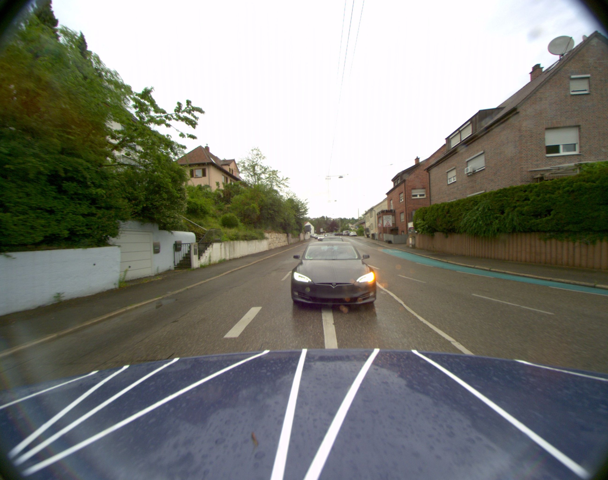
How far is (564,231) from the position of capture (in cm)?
953

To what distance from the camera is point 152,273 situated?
10.3m

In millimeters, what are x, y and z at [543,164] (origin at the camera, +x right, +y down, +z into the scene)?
(13847, -4516, 12412)

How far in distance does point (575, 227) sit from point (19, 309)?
1894 cm

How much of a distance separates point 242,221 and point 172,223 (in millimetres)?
14014

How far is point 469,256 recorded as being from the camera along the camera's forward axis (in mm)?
13960

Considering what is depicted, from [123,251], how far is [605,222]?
19436 millimetres

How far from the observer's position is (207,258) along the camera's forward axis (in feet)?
43.0

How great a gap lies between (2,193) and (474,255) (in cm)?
1958

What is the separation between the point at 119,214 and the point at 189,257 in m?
5.64

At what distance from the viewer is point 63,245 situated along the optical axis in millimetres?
6167

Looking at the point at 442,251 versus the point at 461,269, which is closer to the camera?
the point at 461,269

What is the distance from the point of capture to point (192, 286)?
8.36 metres

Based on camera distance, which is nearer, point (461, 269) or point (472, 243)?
point (461, 269)

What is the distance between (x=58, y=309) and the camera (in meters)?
5.65

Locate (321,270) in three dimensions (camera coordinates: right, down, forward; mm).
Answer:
(390, 671, 5031)

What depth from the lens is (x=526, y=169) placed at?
492 inches

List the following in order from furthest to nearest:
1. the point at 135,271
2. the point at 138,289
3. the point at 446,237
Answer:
1. the point at 446,237
2. the point at 135,271
3. the point at 138,289

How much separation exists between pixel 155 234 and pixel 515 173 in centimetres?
2085

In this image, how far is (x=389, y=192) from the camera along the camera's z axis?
122ft

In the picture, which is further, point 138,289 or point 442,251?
point 442,251

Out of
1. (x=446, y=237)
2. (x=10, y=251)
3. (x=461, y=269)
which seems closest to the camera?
(x=10, y=251)

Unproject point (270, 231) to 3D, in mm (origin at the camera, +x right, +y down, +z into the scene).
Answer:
(-4765, -1525, 29527)
